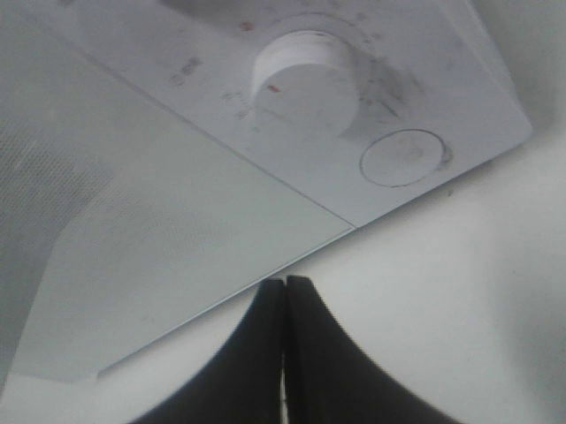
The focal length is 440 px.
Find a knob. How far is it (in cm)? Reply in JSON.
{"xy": [305, 76], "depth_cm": 13.9}
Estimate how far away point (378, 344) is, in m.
0.216
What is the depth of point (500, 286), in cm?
18.6
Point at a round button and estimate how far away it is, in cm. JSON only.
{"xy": [405, 158], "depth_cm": 19.3}
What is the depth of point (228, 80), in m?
0.159
